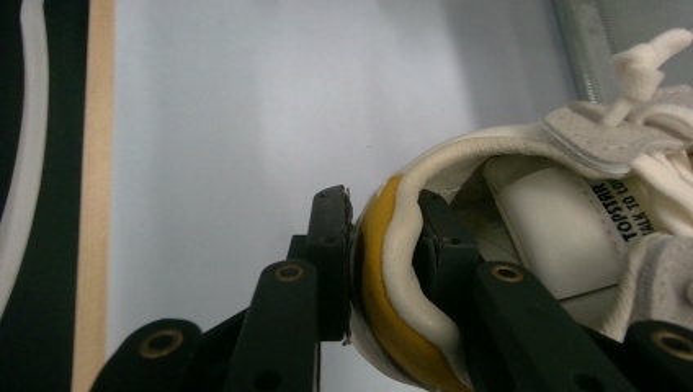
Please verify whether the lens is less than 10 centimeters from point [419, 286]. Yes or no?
yes
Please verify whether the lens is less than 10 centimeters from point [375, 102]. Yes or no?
no
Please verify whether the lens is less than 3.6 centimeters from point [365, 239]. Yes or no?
no
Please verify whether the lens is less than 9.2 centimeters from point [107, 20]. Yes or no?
no
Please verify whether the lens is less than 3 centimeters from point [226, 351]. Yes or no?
no
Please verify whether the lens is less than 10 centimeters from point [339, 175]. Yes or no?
no
